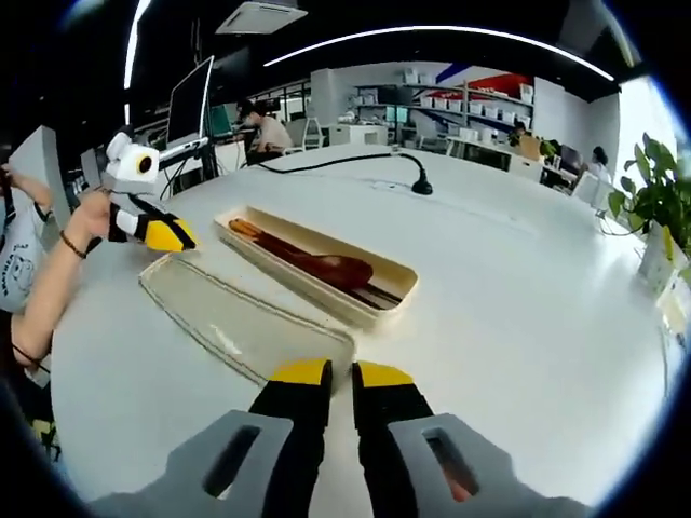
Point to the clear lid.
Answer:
(243, 313)

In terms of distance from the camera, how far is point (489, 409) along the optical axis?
3.41 inches

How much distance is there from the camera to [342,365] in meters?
0.119

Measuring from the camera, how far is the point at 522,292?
0.523 ft

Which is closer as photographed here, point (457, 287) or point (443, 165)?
point (457, 287)

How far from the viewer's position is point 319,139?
10.489ft

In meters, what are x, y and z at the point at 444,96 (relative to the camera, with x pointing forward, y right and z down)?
(3.399, 2.057, -3.273)

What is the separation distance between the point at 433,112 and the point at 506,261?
4909 millimetres

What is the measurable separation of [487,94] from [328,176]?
4.657 metres

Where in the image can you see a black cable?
(422,187)

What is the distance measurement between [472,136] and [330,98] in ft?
11.073

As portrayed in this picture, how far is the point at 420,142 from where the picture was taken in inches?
136.62

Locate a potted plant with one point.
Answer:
(648, 194)

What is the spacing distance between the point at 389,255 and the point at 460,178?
401mm

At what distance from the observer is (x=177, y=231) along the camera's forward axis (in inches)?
8.25

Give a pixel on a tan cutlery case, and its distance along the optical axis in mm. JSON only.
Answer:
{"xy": [251, 243], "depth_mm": 206}

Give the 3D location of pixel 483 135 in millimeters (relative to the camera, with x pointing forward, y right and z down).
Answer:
(2023, 1663, -1456)

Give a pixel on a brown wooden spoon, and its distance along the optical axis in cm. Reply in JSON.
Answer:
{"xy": [329, 267], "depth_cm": 16.3}

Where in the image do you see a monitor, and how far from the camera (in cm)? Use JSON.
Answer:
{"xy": [189, 103], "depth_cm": 42.0}

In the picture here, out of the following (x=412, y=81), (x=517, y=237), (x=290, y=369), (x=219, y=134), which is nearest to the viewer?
(x=290, y=369)

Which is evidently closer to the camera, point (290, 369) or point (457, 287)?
point (290, 369)

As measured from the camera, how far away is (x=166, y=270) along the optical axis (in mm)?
198

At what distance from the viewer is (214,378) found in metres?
0.109
